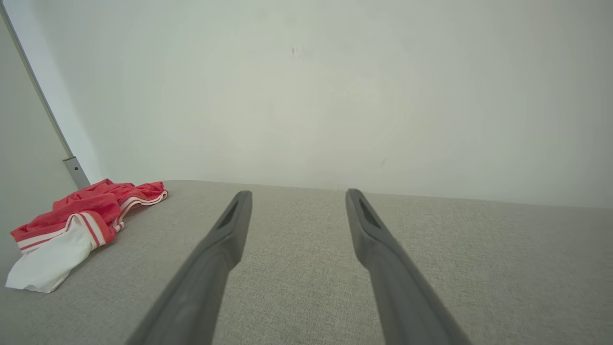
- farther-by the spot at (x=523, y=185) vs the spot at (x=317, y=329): 24.6 cm
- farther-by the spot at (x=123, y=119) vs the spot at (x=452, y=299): 61.4 cm
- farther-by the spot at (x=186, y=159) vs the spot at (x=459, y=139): 31.3 cm
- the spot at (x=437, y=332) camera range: 5.3 cm
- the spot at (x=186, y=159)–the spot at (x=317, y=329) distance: 72.9 cm
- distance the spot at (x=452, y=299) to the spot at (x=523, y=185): 39.0 cm
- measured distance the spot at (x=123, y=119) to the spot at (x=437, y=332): 104.7 cm
